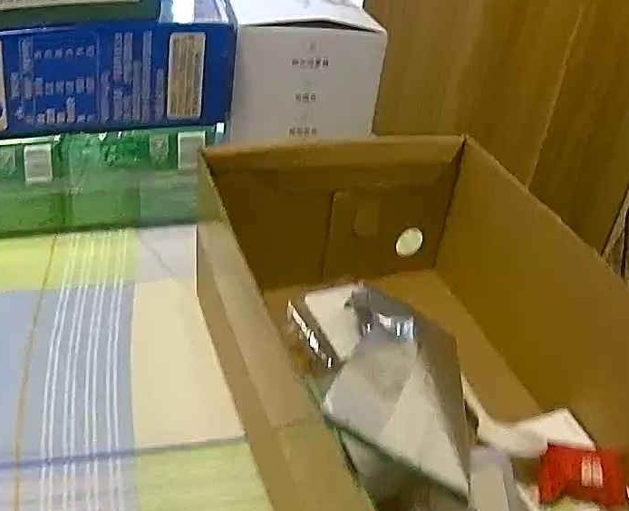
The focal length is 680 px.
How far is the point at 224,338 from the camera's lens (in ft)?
1.420

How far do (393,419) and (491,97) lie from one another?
2.111 ft

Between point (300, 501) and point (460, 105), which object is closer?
point (300, 501)

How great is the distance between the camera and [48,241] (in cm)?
57.0

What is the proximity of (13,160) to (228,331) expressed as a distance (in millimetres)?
265

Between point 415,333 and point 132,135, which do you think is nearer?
point 415,333

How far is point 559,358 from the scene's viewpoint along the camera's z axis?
1.435 ft

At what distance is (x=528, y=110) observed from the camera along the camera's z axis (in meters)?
0.884

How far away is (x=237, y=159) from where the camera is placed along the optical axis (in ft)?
1.515

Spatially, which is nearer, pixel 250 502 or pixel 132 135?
pixel 250 502

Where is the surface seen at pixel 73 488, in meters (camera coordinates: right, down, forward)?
(-0.145, 0.133, 0.367)

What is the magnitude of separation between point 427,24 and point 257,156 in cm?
40.6

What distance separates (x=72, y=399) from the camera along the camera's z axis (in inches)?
16.79

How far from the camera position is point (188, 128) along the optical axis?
1.833ft

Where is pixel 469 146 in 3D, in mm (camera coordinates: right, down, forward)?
(119, -88, 518)

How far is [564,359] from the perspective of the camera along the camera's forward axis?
43.2cm

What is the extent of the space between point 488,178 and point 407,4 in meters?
0.349
